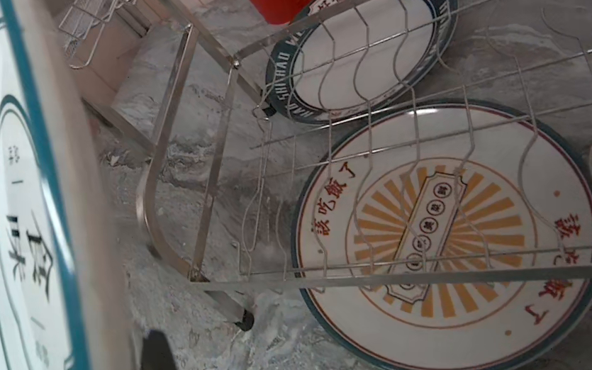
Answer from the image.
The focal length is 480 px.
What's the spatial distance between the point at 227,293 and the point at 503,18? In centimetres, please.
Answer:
Approximately 33.4cm
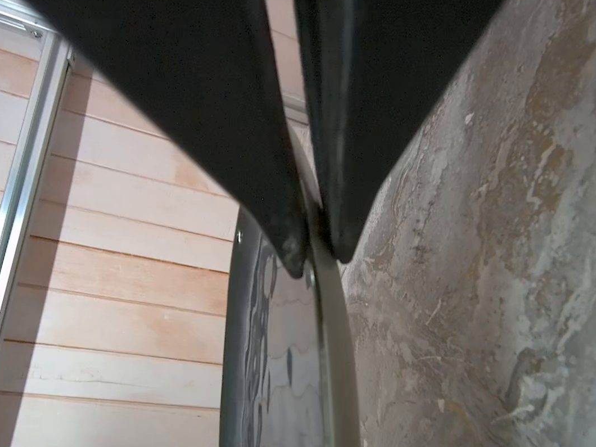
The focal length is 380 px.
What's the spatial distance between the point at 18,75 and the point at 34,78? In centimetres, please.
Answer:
Approximately 1.9cm
